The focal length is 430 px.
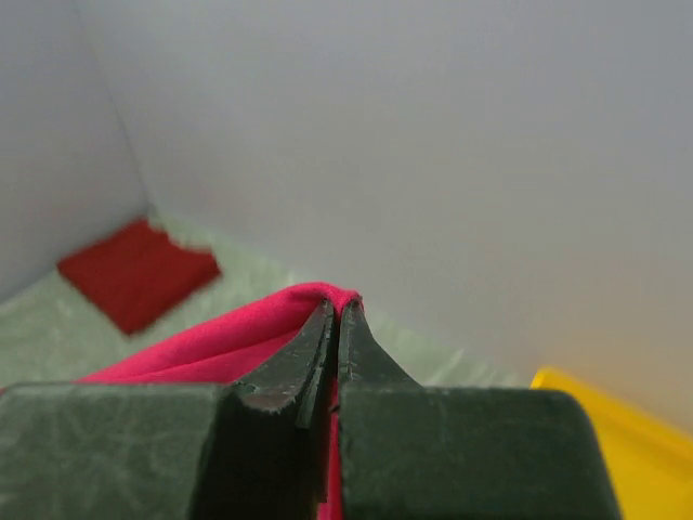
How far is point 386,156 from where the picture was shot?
1.960ft

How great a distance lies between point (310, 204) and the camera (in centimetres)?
73.9

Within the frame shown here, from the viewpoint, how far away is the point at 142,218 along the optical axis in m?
0.972

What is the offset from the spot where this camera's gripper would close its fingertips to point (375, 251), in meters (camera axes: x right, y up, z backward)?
(0.039, 0.028, -0.570)

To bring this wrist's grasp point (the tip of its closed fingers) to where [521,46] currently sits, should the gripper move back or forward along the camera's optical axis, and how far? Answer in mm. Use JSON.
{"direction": "forward", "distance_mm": 280}

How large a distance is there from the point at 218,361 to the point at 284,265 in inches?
29.15

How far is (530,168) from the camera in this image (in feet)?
1.629

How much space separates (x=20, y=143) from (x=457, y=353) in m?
0.882

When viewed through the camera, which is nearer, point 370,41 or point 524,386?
point 370,41

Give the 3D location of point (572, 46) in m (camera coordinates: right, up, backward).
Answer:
(0.209, 0.204, -0.406)

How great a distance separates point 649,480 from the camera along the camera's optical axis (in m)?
0.579

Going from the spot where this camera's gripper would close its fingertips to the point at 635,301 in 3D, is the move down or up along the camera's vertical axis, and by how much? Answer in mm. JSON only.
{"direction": "down", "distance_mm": 36}

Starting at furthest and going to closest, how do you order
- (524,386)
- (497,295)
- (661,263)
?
1. (524,386)
2. (497,295)
3. (661,263)

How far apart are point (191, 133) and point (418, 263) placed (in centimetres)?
50.0

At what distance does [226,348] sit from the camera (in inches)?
6.12

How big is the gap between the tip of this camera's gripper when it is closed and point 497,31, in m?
0.408

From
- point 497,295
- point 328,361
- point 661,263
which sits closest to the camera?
point 328,361

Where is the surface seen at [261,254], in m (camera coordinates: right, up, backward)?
(-0.200, 0.008, -0.913)

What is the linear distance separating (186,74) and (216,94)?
0.068 m

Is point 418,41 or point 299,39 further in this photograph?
point 299,39

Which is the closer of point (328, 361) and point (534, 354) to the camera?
point (328, 361)

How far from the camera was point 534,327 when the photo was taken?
0.625m

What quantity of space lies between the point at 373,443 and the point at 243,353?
131mm

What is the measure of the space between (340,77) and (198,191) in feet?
1.569

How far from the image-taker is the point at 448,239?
0.620 metres

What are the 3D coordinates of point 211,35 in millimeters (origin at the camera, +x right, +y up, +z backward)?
(-218, 339, -643)

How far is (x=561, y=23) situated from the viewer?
1.314 ft
